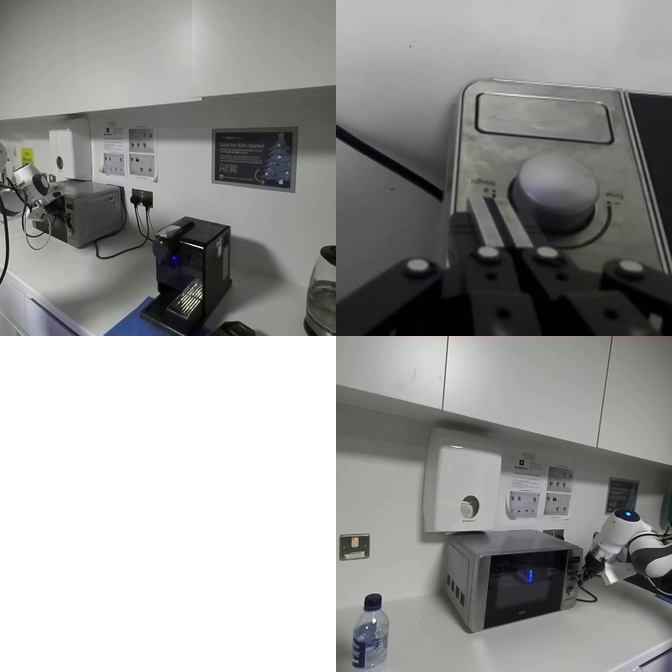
Tell me how far into the scene the rectangular button at pixel 544,118 sits, measured from the camera. Report lengths in mm. Roughly is fine.
235
Estimate the camera's range to the point at 378,313. Report lengths in mm. Roughly is fine.
98
Tell which is farther away: the point at 349,330 or the point at 488,82.
point at 488,82
Estimate the camera's range to the point at 363,64. Report lengths in mm. Roughly is fine.
257
How far back from the lens is the point at 514,72? Report lengths in mm. Roughly is fine.
266
camera to the point at 535,256 distance pls
Report lengths in mm. Roughly is fine.
132
Distance of the point at 378,313 relative to the rectangular button at pixel 544,118? Report lengths in mm. Roughly is fine.
153
Along the viewing direction, how far away is the point at 536,263? Report lengths in mm. Roughly is fine.
130
